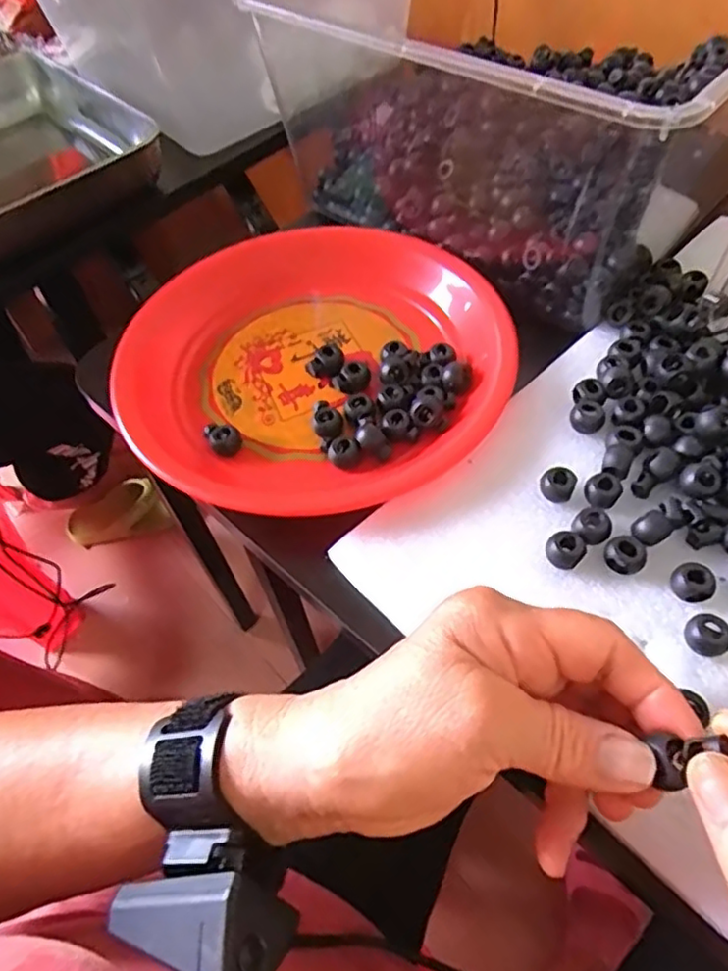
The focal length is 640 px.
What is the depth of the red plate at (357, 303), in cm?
38.1
